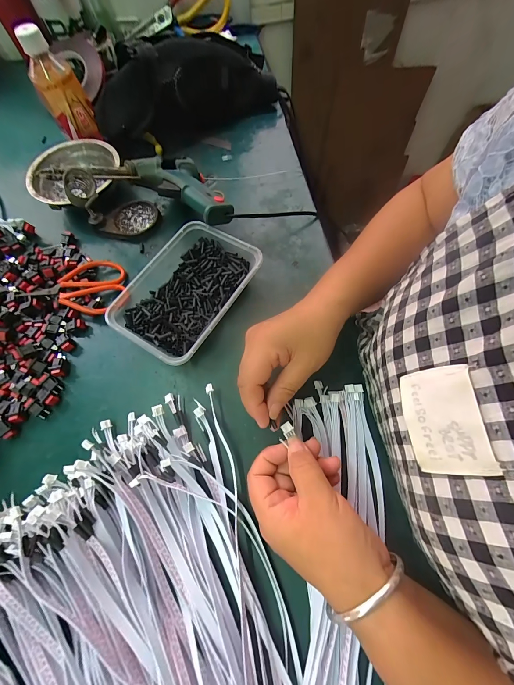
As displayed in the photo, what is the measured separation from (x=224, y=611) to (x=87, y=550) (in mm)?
120

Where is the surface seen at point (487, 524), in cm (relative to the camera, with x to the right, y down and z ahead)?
(11.5, 9.0, 13.9)

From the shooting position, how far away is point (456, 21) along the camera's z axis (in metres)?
0.55

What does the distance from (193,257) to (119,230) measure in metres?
0.13

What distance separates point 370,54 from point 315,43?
0.12m

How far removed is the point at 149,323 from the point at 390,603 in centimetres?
30.1

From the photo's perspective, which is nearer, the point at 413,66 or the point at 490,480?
the point at 490,480

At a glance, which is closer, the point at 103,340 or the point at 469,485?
the point at 469,485

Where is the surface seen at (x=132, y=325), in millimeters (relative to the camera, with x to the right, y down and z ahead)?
(-139, -19, 311)

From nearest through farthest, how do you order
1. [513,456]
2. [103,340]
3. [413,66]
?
[513,456] → [103,340] → [413,66]

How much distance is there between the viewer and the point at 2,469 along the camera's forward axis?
274 mm

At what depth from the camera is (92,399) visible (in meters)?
0.31

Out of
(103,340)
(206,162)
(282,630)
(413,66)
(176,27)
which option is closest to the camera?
(282,630)

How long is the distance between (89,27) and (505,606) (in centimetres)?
89.0

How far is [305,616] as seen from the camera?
0.23 metres

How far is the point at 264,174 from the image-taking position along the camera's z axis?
1.361 feet

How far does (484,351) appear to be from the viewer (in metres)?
0.15

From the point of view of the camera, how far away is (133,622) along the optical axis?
0.695ft

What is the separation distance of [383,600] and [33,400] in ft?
1.15

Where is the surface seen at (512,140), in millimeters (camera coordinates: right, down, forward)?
(148, -117, 161)

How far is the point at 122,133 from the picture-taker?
16.27 inches

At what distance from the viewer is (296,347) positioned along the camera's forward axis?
22.0cm
